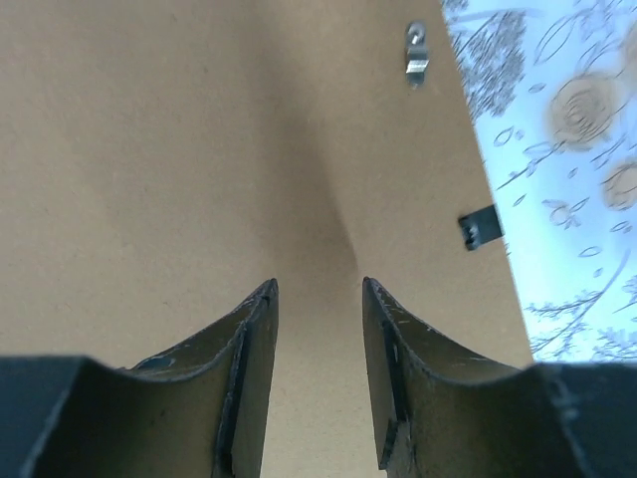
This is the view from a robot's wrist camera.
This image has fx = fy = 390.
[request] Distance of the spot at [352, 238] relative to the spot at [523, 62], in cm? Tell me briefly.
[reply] The spot at [523, 62] and the spot at [352, 238] sit about 9.7 cm from each other.
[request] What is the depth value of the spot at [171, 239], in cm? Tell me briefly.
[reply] The camera sees the spot at [171, 239] at a depth of 16.2 cm.
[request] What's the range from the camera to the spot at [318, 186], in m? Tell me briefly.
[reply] The distance from the camera to the spot at [318, 186] is 0.160 m.
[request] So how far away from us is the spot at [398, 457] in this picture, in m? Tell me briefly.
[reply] The z-distance from the camera to the spot at [398, 457] is 0.081 m.
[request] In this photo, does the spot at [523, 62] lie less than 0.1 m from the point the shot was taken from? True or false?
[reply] false
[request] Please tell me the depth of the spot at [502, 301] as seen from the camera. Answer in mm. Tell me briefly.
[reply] From where the picture was taken, the spot at [502, 301] is about 177 mm away.
